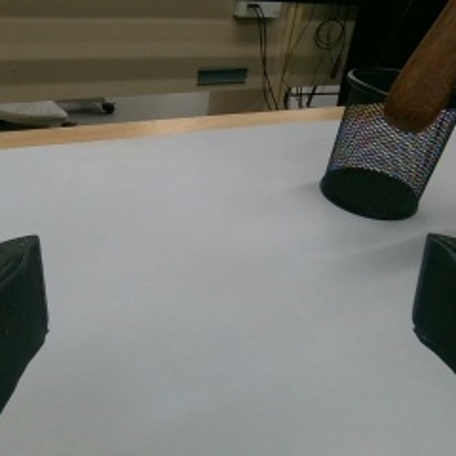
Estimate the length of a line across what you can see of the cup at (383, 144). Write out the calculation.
Actual size ≈ 7.4 cm
Endpoints: (339, 132), (438, 159)
Size in the image = √((438 - 339)² + (159 - 132)²) = 103 px
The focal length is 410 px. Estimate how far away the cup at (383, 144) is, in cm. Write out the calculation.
Distance from the camera = focal length · actual size / size in the image = 410 · 7.4 / 103 = 29.5 cm
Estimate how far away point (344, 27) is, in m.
1.62
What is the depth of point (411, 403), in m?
0.19
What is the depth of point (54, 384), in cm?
18.7
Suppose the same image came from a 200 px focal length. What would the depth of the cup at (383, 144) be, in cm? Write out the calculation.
Distance from the camera = focal length · actual size / size in the image = 200 · 7.4 / 103 = 14.4 cm
